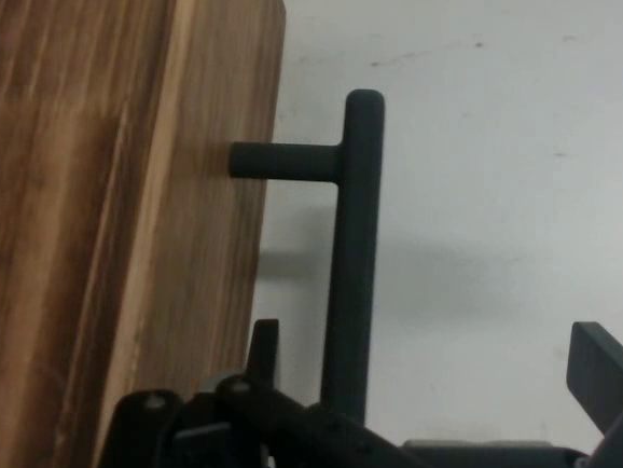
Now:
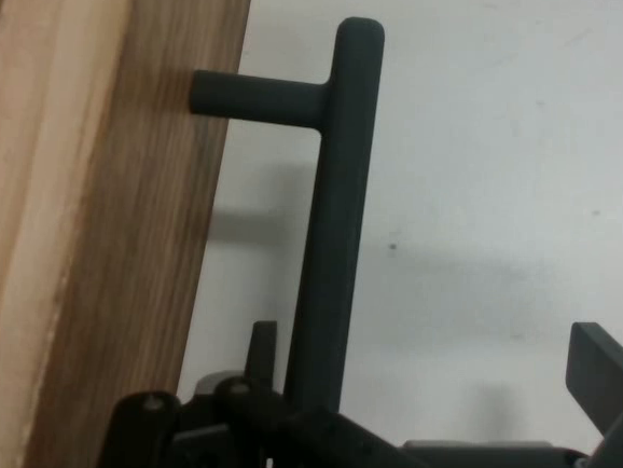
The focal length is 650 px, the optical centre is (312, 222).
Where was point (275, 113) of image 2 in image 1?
moved
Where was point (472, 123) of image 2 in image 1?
out of view
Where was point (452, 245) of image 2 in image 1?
out of view
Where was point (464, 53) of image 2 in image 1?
out of view
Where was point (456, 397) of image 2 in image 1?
out of view
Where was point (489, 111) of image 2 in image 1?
out of view
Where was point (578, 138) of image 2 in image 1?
out of view
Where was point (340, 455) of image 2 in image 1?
on the gripper
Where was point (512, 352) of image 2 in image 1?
out of view
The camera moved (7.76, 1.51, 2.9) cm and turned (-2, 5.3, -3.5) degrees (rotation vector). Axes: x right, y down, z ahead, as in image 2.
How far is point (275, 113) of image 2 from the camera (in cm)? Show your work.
Same point in image 1: it moved, so can't triangulate
Estimated depth ≈ 18.6 cm
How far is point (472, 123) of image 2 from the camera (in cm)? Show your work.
Same point in image 1: out of view, so can't triangulate
Estimated depth ≈ 27.0 cm
